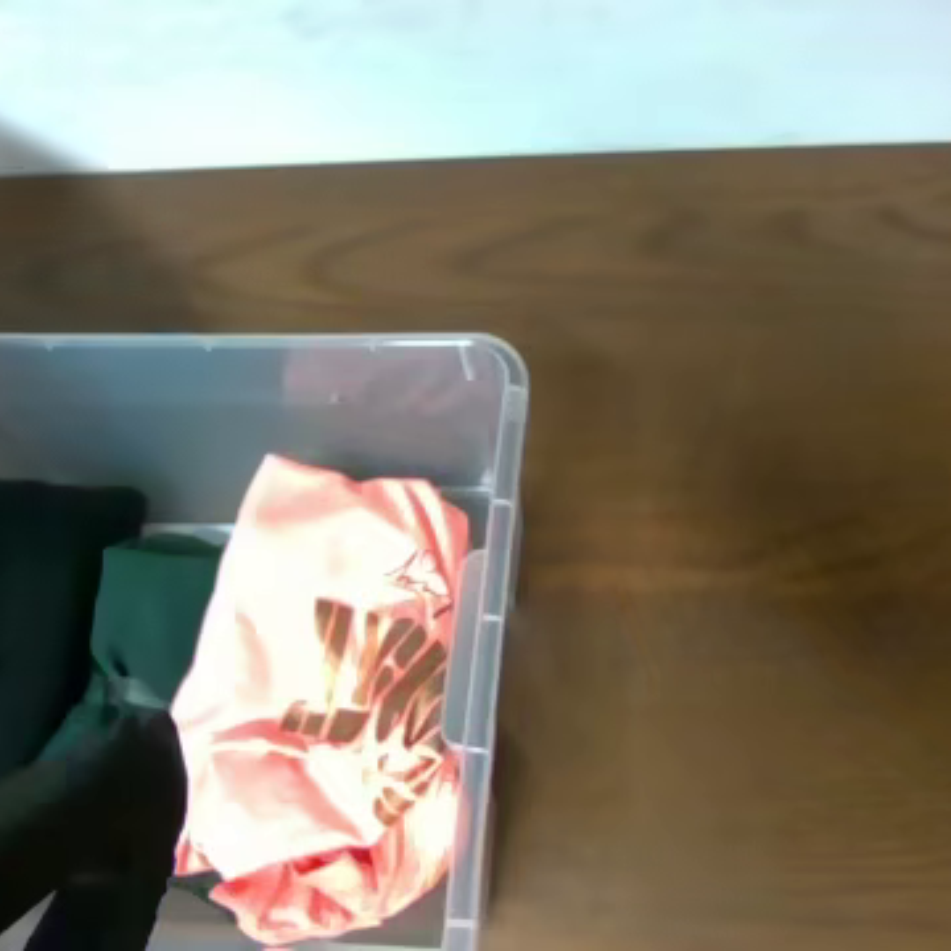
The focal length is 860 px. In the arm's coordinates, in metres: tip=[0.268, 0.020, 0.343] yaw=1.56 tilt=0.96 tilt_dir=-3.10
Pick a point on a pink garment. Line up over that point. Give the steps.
Pink garment: at (307, 709)
Where the gripper would land: (662, 925)
Gap right in the image ≈ -0.156 m
Gap up in the image ≈ 0.083 m
Image right, in the arm's axes = (cos(yaw), sin(yaw)) = (cos(1.56), sin(1.56)) = (0.011, 1.000)
Image up, in the arm's axes = (-sin(yaw), cos(yaw)) = (-1.000, 0.011)
Move = gap right · image right + gap up · image up = -0.156 · (0.011, 1.000) + 0.083 · (-1.000, 0.011) = (-0.085, -0.155) m
Target = tip + move = (0.268, 0.020) + (-0.085, -0.155) = (0.183, -0.135) m
Length of the move = √((-0.085)² + (-0.155)²) = 0.177 m
Already lined up (within 0.02 m)? 0.177 ≥ 0.02, so no
